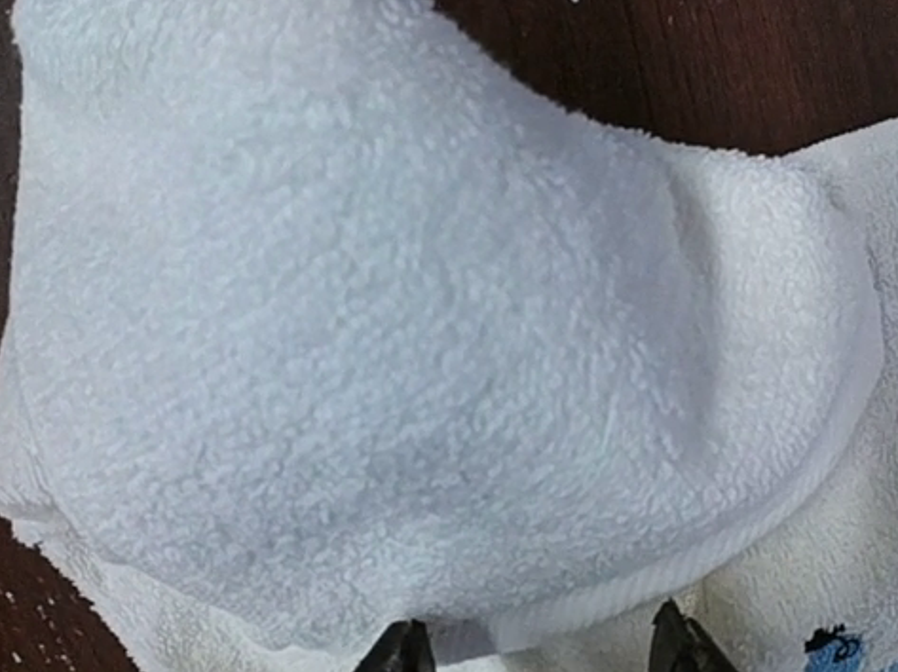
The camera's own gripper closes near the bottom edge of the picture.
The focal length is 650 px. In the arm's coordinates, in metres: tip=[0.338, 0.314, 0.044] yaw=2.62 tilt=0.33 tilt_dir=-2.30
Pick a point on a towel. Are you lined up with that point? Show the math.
Towel: at (382, 338)
Where the gripper would land: (543, 647)
Error right in the picture ≈ -0.016 m
Error up in the picture ≈ 0.054 m
Picture right, in the arm's axes = (cos(yaw), sin(yaw)) = (cos(2.62), sin(2.62)) = (-0.867, 0.498)
Picture up, in the arm's axes = (-sin(yaw), cos(yaw)) = (-0.498, -0.867)
Move = error right × picture right + error up × picture up = -0.016 × (-0.867, 0.498) + 0.054 × (-0.498, -0.867) = (-0.013, -0.055) m
Target = tip + move = (0.338, 0.314) + (-0.013, -0.055) = (0.325, 0.259) m
Length of the move = √((-0.013)² + (-0.055)²) = 0.057 m
Lined up (within 0.02 m)? 0.057 ≥ 0.02, so no
